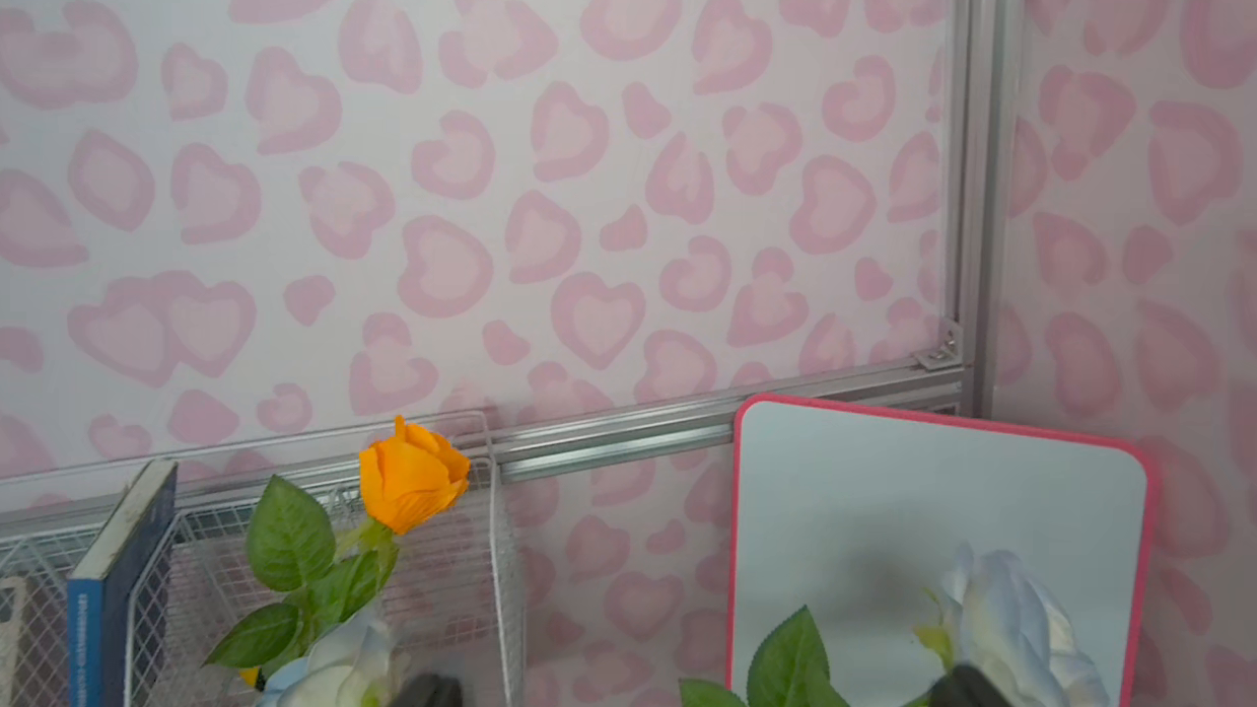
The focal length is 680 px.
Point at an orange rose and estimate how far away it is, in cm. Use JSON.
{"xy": [411, 465], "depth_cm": 39.3}
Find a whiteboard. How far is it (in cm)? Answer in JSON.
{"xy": [864, 490], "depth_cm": 50.3}
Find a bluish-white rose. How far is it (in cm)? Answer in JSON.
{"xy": [1006, 626], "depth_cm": 25.8}
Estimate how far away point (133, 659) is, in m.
0.42
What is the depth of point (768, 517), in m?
0.54
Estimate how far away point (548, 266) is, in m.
0.53
